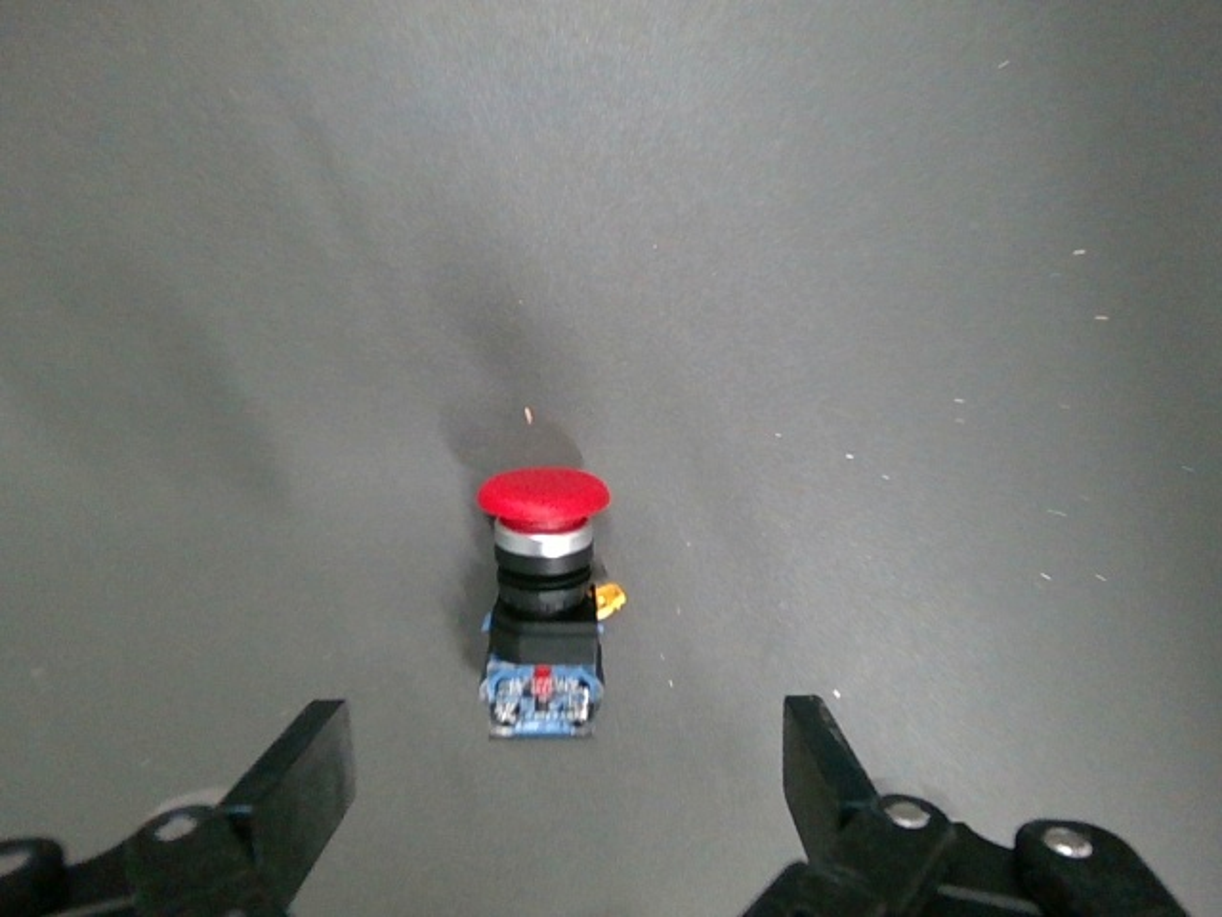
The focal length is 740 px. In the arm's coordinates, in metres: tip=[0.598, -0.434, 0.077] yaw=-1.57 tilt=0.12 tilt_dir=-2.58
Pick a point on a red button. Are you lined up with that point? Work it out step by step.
Red button: at (543, 608)
Spot straight below the gripper: (569, 645)
Gap right in the picture ≈ -0.007 m
Gap up in the picture ≈ 0.012 m
Picture right, in the arm's axes = (cos(yaw), sin(yaw)) = (cos(-1.57), sin(-1.57)) = (0.001, -1.000)
Picture up, in the arm's axes = (-sin(yaw), cos(yaw)) = (1.000, 0.001)
Move = gap right × picture right + gap up × picture up = -0.007 × (0.001, -1.000) + 0.012 × (1.000, 0.001) = (0.012, 0.007) m
Target = tip + move = (0.598, -0.434) + (0.012, 0.007) = (0.610, -0.427) m
Distance to move = √(0.012² + 0.007²) = 0.014 m
Lined up (within 0.02 m)? 0.014 < 0.02, so yes
